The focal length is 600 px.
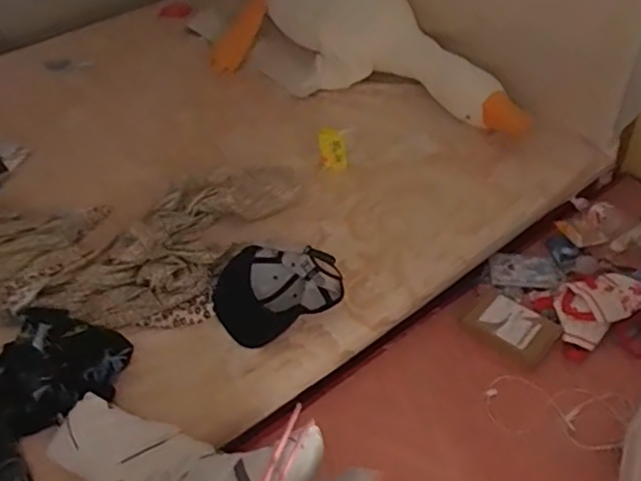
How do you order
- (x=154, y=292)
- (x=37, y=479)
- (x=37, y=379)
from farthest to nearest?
1. (x=154, y=292)
2. (x=37, y=379)
3. (x=37, y=479)

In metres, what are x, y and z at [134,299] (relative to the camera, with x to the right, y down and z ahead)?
(-0.383, 0.123, 1.263)

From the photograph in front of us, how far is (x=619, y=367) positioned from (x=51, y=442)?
3.602 ft

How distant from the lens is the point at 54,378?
1105mm

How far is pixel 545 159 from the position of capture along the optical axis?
1.571 metres

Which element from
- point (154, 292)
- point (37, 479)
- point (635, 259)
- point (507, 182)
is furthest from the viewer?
point (507, 182)

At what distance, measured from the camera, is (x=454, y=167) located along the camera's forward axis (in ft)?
5.256

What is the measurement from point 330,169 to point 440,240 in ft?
1.124

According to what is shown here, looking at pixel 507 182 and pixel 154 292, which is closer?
pixel 154 292

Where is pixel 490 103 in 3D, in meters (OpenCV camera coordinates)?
(0.469, -0.375, 1.648)

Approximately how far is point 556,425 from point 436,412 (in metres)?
0.227

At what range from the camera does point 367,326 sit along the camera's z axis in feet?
4.043

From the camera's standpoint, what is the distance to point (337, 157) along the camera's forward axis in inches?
61.61

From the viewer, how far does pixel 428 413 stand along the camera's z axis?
1.198m

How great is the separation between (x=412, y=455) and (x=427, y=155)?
2.663ft

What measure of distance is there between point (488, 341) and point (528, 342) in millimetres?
81

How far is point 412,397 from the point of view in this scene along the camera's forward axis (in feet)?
3.979

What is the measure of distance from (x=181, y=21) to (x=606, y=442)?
1703 millimetres

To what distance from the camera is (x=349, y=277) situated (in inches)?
49.92

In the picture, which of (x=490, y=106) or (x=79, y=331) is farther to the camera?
(x=490, y=106)

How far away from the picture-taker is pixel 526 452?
1137mm

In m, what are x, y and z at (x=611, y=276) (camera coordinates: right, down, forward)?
(0.646, 0.080, 1.320)

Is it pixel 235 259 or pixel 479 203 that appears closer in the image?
pixel 235 259
